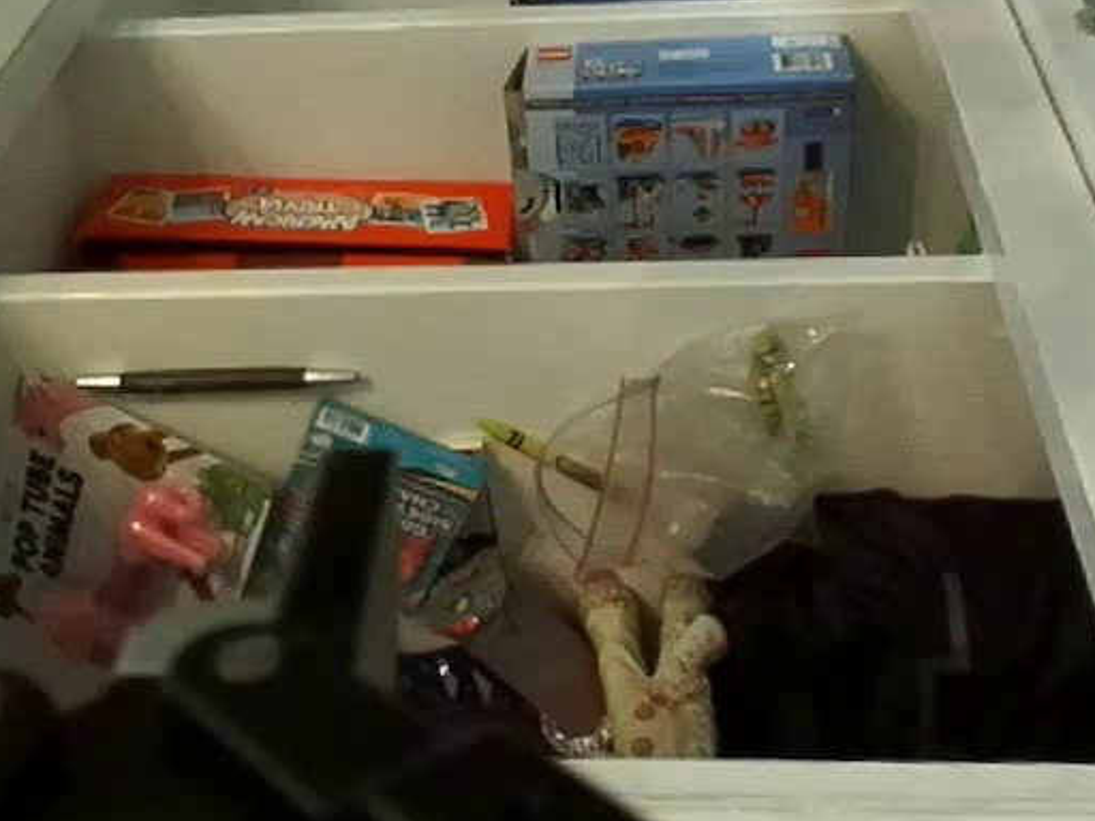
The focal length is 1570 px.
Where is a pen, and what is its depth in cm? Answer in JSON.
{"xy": [214, 379], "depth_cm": 74.7}
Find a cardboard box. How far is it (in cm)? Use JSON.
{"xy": [681, 133], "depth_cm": 91.0}
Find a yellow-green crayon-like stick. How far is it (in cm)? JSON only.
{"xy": [510, 437], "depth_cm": 75.8}
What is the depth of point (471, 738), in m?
0.10
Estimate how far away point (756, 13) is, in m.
0.95
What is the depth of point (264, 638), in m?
0.12
